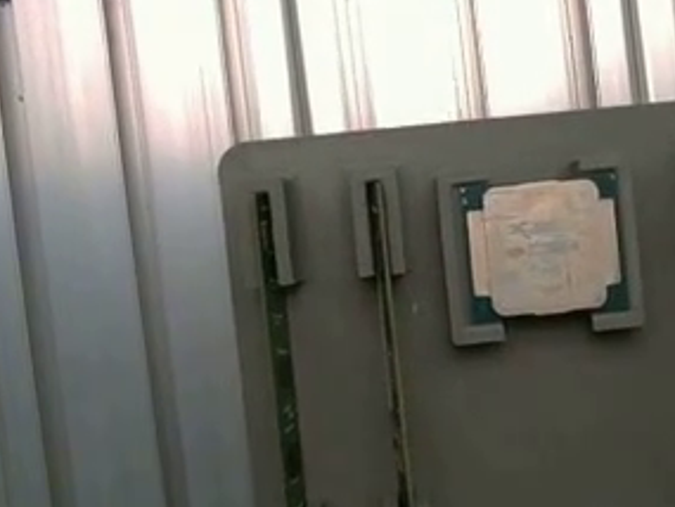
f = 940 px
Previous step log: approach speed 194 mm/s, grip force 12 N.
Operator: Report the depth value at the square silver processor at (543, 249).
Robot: 30.3 cm
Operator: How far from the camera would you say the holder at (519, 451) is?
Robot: 31.6 cm
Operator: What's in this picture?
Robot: A dark grey panel holds a silver processor and two thin boards standing edge-on in slots, in front of a ribbed metallic surface.
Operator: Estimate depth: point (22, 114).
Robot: 33.8 cm
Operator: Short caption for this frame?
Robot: Processor and boards in grey holder
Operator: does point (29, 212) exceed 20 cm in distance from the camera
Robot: yes
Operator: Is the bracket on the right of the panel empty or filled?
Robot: Filled, with a processor
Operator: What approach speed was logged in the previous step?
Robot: The logged approach speed was 194 mm/s.
